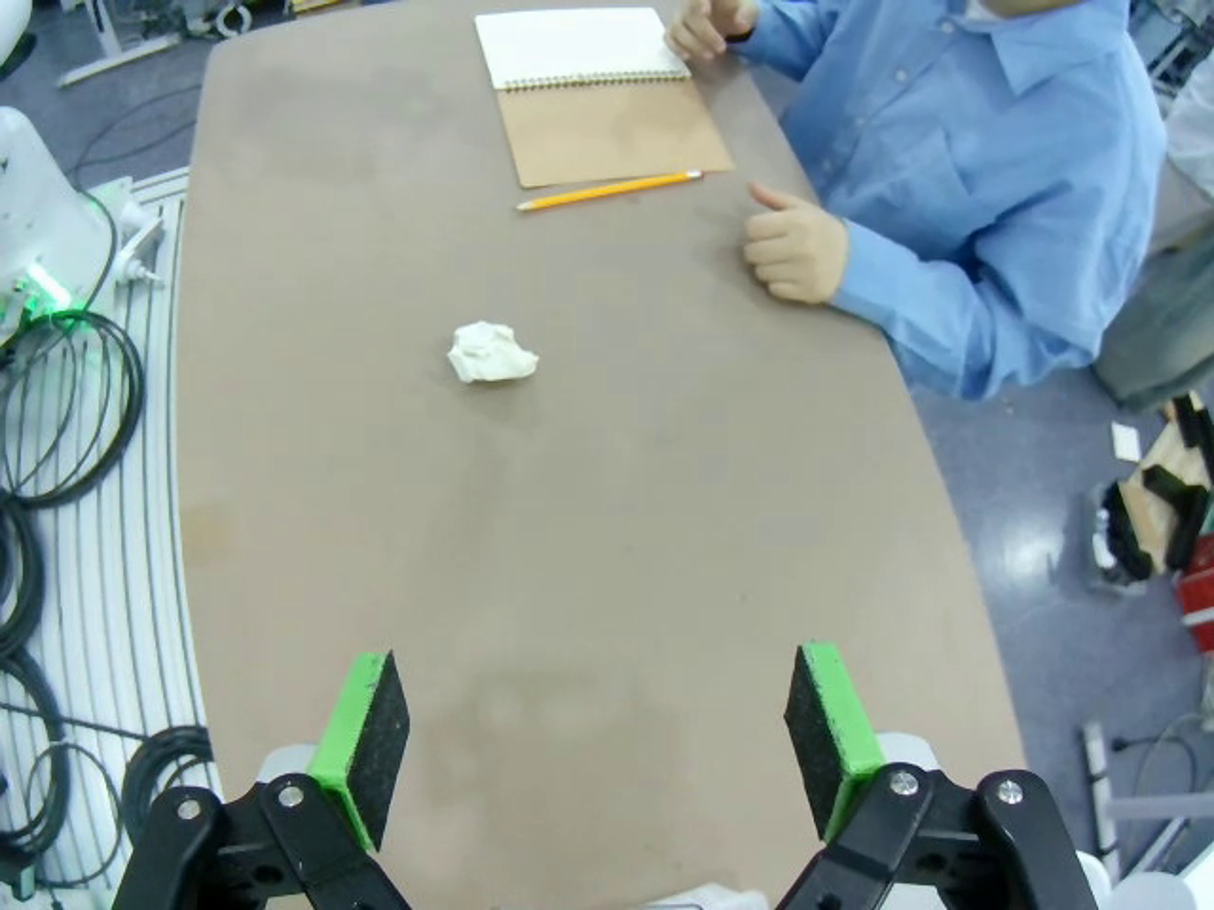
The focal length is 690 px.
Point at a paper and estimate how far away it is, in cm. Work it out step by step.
Pixel: (486, 355)
Endpoints: (448, 353), (522, 348)
Size in the image = sqrt((522 - 448)^2 + (353 - 348)^2) = 74 px
Real size: about 5.5 cm
Distance = focal length * real size / size in the image = 690 * 5.5 / 74 = 51.3 cm
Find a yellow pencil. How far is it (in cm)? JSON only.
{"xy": [689, 175], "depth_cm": 59.6}
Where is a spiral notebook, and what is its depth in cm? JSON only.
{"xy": [600, 105], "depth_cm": 61.7}
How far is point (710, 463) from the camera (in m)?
0.509
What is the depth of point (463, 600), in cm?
45.2
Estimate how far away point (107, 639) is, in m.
0.520
